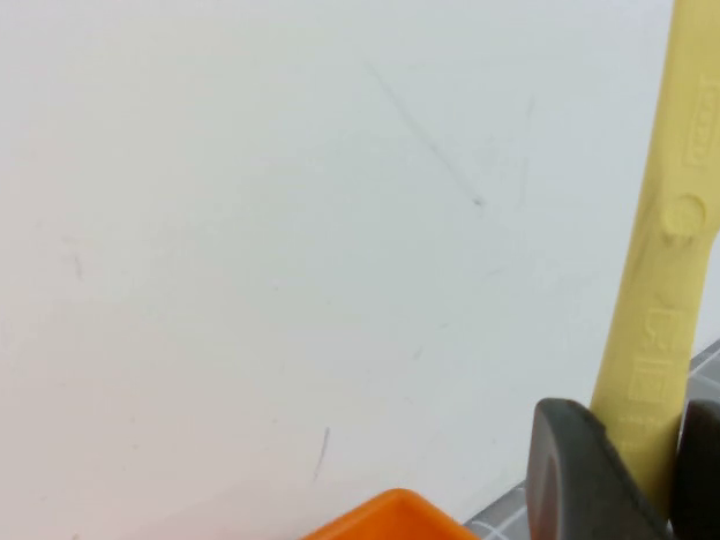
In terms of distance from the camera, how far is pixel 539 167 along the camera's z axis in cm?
38.7

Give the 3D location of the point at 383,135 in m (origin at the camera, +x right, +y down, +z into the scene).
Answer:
(0.010, -0.059, 0.308)

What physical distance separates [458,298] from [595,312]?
14.3 centimetres

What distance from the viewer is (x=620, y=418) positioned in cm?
11.2

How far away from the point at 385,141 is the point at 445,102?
0.133 feet

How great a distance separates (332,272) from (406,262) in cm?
4.6

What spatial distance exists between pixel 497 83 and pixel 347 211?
4.31 inches

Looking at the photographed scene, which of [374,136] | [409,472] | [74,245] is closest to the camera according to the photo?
[74,245]

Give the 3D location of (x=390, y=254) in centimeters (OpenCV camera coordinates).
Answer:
(1.4, -0.7, 32.7)

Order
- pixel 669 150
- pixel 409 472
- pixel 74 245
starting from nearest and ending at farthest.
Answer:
pixel 669 150 < pixel 74 245 < pixel 409 472

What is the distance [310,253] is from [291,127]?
0.176 ft

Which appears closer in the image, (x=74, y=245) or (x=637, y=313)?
(x=637, y=313)

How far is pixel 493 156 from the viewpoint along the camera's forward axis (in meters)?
0.360

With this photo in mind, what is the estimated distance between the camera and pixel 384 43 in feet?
0.969

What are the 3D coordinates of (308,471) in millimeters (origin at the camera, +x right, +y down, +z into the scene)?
(-24, 93, 322)

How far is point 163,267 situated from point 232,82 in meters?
0.072

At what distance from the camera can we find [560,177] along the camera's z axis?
40.3cm

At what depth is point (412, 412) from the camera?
1.192ft

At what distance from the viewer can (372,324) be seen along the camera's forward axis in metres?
0.329

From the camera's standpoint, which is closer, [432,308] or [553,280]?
[432,308]

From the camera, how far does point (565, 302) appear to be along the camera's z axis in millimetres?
437

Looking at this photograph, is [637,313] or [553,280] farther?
[553,280]

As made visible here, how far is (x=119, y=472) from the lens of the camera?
26.3cm
